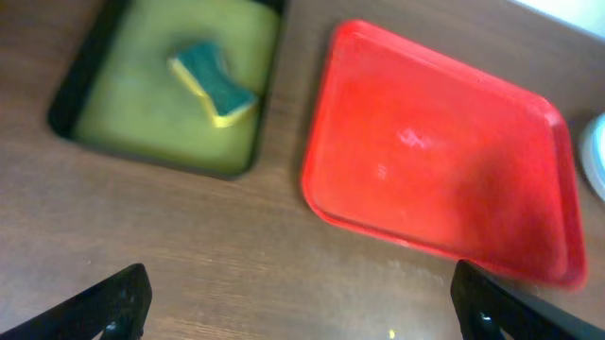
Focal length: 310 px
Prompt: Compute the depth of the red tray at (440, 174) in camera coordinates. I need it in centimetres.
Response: 41.0 cm

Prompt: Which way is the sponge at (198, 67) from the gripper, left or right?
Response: left

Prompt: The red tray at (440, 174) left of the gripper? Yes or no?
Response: no

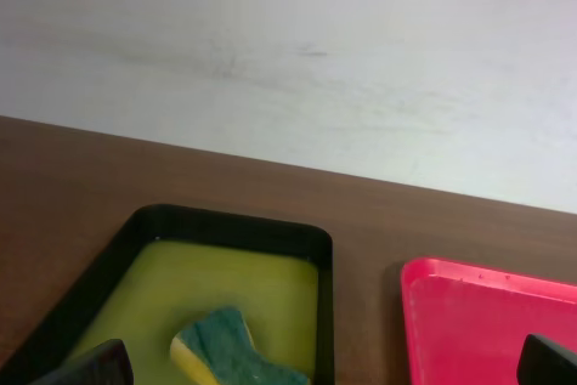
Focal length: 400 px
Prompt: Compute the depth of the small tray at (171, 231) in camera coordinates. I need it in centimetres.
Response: 39.1 cm

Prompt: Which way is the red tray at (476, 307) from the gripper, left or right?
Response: right

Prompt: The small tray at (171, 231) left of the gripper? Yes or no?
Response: yes

